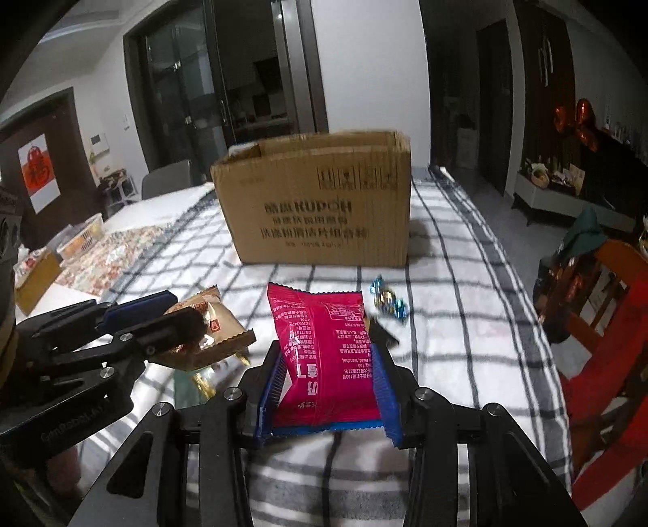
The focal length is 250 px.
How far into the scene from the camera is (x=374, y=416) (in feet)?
0.339

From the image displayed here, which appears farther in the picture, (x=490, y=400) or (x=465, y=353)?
(x=465, y=353)

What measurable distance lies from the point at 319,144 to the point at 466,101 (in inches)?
138.95

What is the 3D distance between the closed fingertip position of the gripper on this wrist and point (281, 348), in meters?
0.032

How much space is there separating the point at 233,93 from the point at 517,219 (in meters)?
4.122

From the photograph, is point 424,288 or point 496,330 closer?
point 496,330

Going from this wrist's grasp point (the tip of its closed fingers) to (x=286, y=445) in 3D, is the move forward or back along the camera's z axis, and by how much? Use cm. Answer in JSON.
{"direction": "forward", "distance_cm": 3.3}

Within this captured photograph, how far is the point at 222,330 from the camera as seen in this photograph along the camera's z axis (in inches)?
4.90

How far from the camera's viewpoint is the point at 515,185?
177.2 centimetres

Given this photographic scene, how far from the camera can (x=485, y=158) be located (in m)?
2.467

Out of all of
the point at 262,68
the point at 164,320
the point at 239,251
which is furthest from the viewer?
the point at 262,68

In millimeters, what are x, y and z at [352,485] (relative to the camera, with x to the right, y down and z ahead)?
(18, 147, 133)

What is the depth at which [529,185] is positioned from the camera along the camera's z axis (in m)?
1.495

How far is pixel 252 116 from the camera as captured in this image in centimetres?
319.1

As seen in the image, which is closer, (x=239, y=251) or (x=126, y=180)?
(x=239, y=251)

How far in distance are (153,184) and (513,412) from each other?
131.5 centimetres

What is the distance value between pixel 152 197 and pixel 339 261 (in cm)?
106.0

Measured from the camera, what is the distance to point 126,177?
1.574 metres

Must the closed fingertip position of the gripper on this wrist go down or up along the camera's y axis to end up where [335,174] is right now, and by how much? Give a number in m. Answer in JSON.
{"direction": "up", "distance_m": 0.143}

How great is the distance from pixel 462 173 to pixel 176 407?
3512 millimetres

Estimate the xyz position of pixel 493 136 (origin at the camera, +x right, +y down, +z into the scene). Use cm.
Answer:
(197.9, -171.8, 213.7)

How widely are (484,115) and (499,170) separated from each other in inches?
34.15

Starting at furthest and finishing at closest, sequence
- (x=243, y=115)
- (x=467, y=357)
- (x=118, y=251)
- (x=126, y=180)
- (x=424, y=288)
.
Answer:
(x=243, y=115)
(x=126, y=180)
(x=118, y=251)
(x=424, y=288)
(x=467, y=357)

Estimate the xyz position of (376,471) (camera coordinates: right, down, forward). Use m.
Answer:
(0.035, 0.139, 0.139)

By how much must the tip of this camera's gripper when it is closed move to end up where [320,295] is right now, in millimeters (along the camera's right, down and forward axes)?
(-5, -28, 10)

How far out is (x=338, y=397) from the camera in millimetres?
97

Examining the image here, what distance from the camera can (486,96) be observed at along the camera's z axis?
6.525ft
